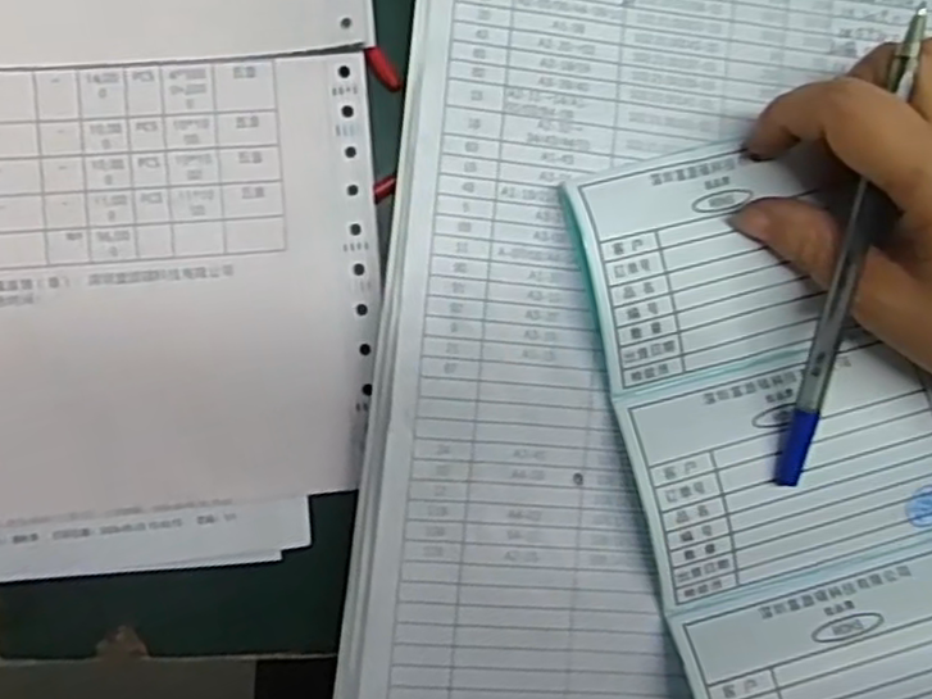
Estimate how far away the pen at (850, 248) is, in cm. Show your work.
Edge pixels: (926, 10), (786, 486)
Real span across the line of sight ≈ 14.3 cm
Span in pixels = √((926 - 786)² + (486 - 10)²) = 496 px
Focal length ≈ 870 px
Depth = focal length · real span / span in pixels = 870 · 14.3 / 496 = 25.1 cm
